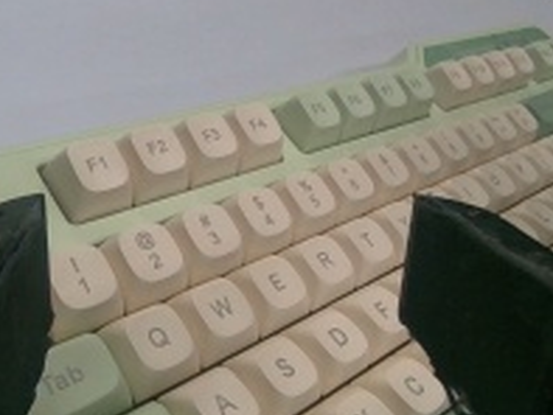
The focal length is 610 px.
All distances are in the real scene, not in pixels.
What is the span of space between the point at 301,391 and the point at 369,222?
63 mm

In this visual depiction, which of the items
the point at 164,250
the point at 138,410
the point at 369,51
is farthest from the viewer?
the point at 369,51

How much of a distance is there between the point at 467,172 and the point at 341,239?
0.247ft

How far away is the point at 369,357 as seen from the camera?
5.97 inches

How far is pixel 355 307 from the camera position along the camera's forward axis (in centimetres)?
15.8

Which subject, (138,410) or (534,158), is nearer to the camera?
(138,410)

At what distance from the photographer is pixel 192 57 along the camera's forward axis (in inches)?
10.40

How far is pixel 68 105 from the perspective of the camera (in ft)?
0.685

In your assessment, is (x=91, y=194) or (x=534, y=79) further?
(x=534, y=79)

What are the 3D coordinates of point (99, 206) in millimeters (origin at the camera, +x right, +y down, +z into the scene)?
(-42, 0, 140)

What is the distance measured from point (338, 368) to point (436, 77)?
15.2 centimetres

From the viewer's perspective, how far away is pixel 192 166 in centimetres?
16.3

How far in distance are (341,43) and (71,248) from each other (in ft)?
0.779

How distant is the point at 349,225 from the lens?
17.6 centimetres

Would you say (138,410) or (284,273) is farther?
(284,273)

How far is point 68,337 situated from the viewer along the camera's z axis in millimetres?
116

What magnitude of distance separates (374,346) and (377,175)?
6.0 cm

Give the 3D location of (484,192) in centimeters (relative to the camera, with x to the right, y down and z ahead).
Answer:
(6.8, -0.5, 22.0)

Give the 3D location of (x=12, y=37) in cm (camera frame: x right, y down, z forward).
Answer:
(-10.1, -6.6, 22.2)

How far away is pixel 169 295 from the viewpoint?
0.136 m

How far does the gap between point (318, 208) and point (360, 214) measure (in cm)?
2.1

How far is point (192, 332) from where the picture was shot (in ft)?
0.425

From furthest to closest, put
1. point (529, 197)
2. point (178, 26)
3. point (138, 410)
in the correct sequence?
point (178, 26)
point (529, 197)
point (138, 410)
